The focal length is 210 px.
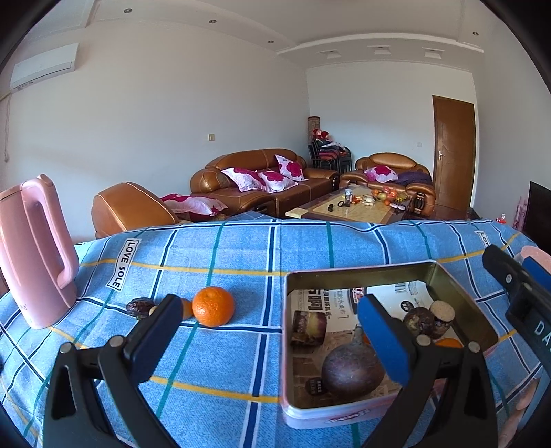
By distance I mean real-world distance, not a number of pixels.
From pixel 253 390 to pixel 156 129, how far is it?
248.6 cm

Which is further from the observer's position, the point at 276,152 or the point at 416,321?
the point at 276,152

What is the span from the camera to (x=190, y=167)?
2340 millimetres

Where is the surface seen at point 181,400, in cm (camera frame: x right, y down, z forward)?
(-7.5, 14.1, 12.6)

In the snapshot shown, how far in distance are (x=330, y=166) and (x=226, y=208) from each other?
2.566 meters

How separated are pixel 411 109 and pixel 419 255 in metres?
4.218

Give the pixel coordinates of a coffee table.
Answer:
[367, 214]

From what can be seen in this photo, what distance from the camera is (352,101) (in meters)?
3.366

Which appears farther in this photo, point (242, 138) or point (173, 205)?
point (242, 138)

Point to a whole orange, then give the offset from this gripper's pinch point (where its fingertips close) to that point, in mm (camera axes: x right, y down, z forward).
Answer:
(213,306), offset (-57, 38, 72)

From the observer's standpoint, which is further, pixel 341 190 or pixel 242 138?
pixel 242 138

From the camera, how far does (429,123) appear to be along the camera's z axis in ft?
8.641

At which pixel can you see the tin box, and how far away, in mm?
[359,272], 223 mm

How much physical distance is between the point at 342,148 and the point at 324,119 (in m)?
0.861

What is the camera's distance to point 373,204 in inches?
63.21

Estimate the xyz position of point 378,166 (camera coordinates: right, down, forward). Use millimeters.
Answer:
(1815, -1153, 3035)

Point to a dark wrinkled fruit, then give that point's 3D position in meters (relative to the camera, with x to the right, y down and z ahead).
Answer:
[418, 320], at (0.140, 0.080, 0.150)

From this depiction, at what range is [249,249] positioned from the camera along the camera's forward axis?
0.934 feet

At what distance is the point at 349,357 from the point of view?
122 mm

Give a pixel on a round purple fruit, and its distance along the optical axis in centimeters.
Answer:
[353,367], 11.5 centimeters

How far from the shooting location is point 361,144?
3.604 meters

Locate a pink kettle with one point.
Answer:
(34, 255)

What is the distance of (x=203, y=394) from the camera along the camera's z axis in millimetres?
136
